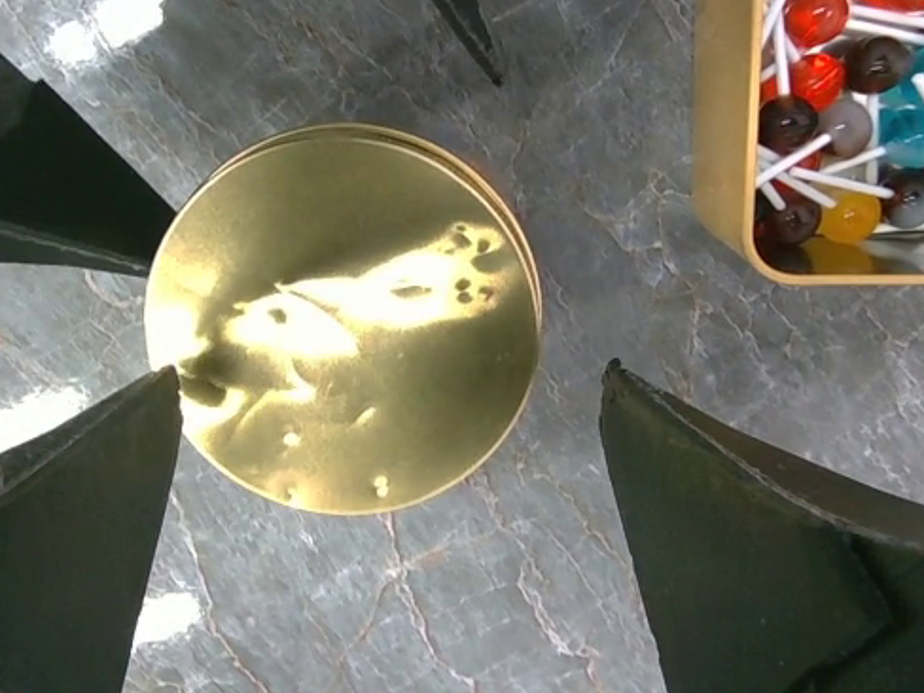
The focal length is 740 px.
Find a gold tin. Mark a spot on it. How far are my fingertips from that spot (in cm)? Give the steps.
Where the fingertips would meet: pixel (390, 391), depth ≈ 14.9 cm
Gold tin: pixel (347, 303), depth ≈ 14.6 cm
Forward = object depth - fingertip depth = 14.6 - 14.9 = -0.3 cm
Right of the fingertips ≈ -0.8 cm
Down from the fingertips ≈ -1.8 cm
Distance = sqrt(forward^2 + right^2 + down^2) = sqrt((-0.3)^2 + (-0.8)^2 + (-1.8)^2) = 2.0 cm
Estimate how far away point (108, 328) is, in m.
0.239
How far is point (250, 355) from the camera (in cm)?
15.0
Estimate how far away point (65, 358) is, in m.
0.244
